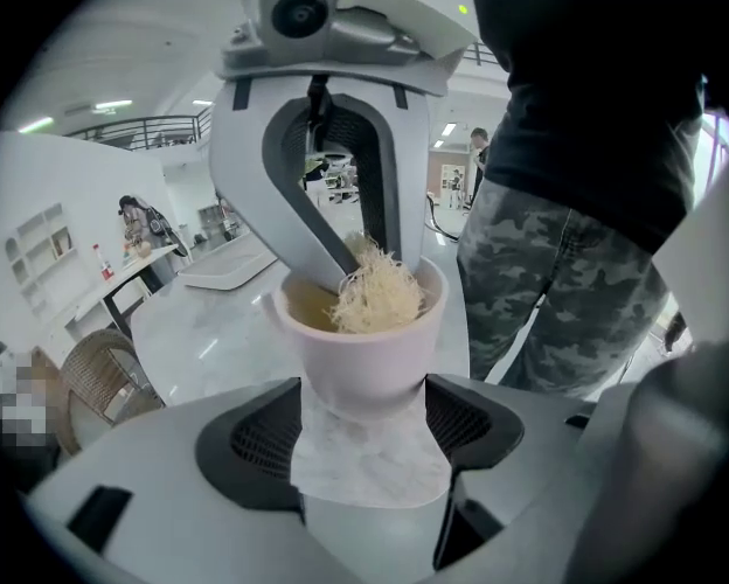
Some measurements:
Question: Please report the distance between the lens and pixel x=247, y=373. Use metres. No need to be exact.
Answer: 0.14 metres

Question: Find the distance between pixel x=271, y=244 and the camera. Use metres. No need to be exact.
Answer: 0.07 metres

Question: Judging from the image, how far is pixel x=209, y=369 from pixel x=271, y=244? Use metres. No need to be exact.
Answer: 0.17 metres

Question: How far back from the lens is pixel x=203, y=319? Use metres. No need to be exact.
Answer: 0.21 metres

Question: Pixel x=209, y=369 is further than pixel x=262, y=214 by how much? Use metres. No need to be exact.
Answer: 0.08 metres

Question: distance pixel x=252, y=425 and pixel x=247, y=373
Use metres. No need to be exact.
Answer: 0.14 metres

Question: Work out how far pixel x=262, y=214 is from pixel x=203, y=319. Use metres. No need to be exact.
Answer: 0.25 metres

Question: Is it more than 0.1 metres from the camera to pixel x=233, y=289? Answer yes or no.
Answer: yes

